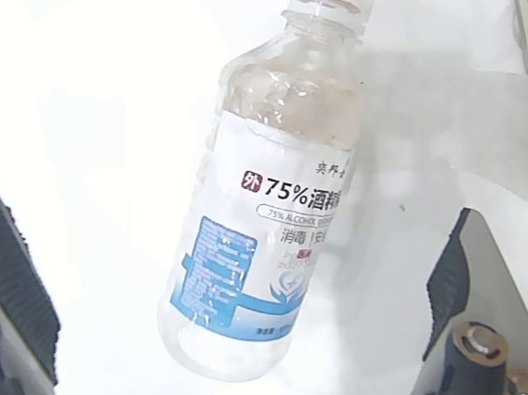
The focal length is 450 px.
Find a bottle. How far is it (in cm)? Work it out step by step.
Location: (274, 171)
Edges: (206, 154), (343, 191)
Span in pixels = sqrt((343 - 206)^2 + (191 - 154)^2) = 142 px
Real span ≈ 5.7 cm
Depth = focal length * real span / span in pixels = 450 * 5.7 / 142 = 18.1 cm
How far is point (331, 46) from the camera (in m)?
0.17
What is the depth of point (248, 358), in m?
0.20
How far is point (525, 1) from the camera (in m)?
0.18
